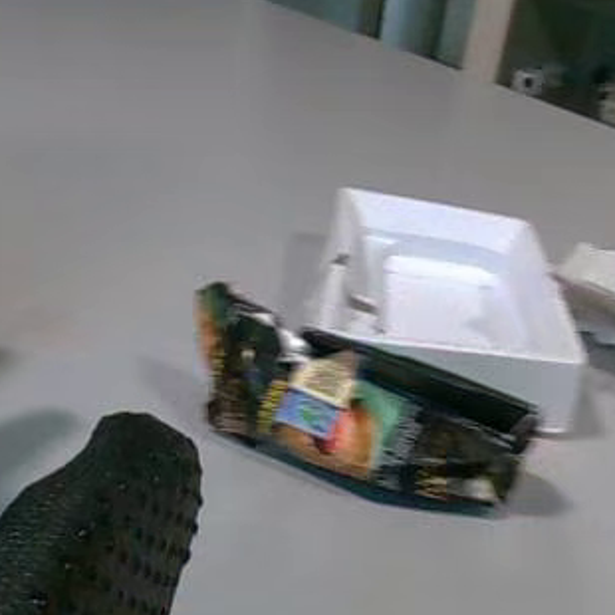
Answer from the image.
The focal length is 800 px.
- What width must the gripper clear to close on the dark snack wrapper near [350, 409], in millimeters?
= 43
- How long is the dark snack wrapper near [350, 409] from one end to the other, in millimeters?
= 113
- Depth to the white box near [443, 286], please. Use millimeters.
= 398
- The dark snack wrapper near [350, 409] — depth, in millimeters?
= 259
